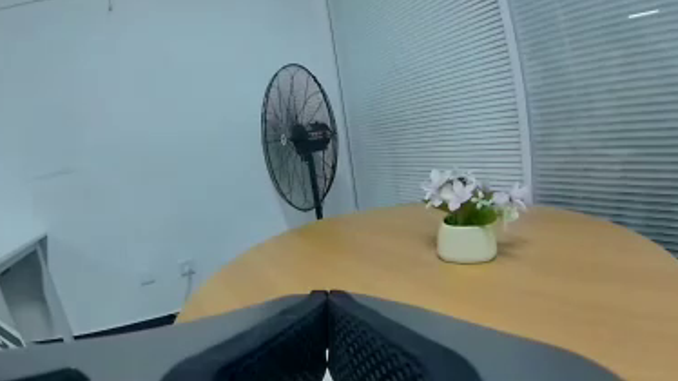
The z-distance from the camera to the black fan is 5 feet.
